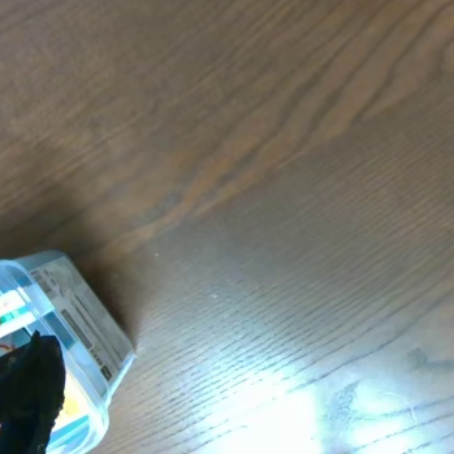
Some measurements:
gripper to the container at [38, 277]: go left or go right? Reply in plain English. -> The answer is left.
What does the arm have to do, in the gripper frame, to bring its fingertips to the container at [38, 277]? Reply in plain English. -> It's 154 millimeters left, 80 millimeters down and 163 millimeters forward in the gripper's frame.
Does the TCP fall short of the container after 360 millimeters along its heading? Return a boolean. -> False
